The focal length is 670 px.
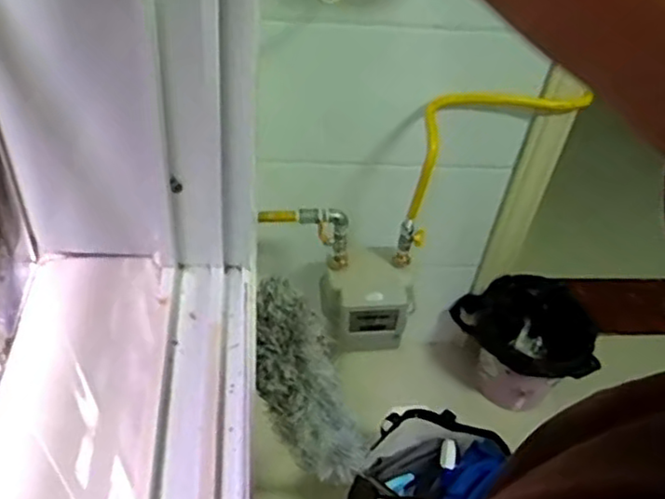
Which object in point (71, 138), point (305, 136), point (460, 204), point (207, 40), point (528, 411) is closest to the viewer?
point (207, 40)

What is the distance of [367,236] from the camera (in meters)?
1.35

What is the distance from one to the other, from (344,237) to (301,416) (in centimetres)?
40.1

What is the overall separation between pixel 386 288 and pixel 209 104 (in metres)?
0.86

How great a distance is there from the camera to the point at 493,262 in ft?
4.99

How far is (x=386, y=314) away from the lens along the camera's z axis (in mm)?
1353

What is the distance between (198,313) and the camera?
0.60m

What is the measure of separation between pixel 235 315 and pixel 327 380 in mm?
435

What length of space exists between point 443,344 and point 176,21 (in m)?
1.37

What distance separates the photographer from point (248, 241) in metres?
0.64

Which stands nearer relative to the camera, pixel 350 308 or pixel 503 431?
pixel 350 308

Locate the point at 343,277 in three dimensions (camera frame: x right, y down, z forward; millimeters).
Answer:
(21, 56, 1310)

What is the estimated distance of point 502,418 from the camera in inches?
62.88

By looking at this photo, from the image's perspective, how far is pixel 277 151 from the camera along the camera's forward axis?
1.27m

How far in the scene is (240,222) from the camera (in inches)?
23.92

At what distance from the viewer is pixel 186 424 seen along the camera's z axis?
51.8 cm

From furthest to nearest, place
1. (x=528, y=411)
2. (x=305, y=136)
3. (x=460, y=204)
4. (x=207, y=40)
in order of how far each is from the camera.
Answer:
(x=528, y=411) → (x=460, y=204) → (x=305, y=136) → (x=207, y=40)

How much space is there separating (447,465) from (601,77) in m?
1.09

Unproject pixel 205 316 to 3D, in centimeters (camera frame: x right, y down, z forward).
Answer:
(-11.2, 5.9, 58.8)

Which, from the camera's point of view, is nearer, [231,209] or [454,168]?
[231,209]

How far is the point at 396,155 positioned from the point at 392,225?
0.15 meters

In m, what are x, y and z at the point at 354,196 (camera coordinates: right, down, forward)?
(0.043, -0.104, 1.328)
